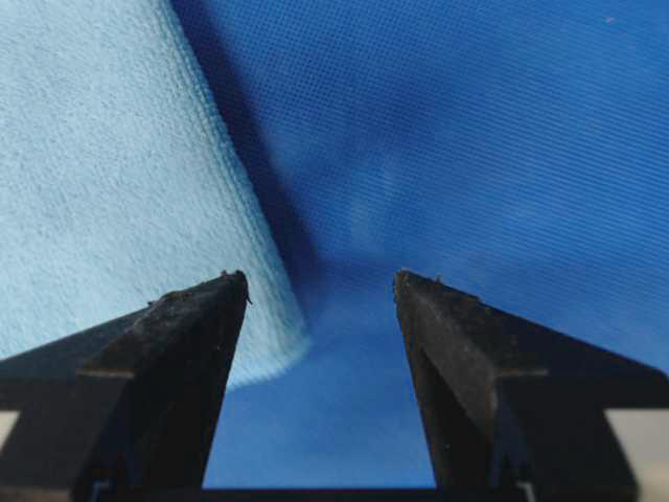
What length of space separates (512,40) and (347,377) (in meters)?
0.102

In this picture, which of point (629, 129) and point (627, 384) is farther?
point (629, 129)

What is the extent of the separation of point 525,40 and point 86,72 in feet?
0.374

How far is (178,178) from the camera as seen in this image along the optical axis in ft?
0.585

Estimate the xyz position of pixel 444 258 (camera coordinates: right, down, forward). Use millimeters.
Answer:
(32, -1, 188)

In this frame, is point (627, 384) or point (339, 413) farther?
point (339, 413)

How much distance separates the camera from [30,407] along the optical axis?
3.15 inches

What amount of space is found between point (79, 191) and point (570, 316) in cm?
13.7

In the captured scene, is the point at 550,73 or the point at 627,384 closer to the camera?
the point at 627,384

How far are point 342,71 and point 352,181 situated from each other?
0.096ft

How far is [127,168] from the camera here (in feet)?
0.585

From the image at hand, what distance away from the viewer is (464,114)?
18.1 centimetres

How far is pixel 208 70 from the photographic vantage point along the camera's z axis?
0.183 metres

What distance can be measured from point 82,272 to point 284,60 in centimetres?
7.9

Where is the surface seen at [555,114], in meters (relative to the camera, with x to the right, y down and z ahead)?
(0.060, -0.039, 0.180)

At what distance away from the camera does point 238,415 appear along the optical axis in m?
0.199

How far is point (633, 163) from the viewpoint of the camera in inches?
7.12

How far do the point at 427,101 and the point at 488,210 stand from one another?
1.33 inches

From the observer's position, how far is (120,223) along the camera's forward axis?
7.11 inches

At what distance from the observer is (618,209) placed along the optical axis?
0.183 meters

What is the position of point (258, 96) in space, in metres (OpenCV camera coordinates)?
(-0.019, -0.044, 0.183)
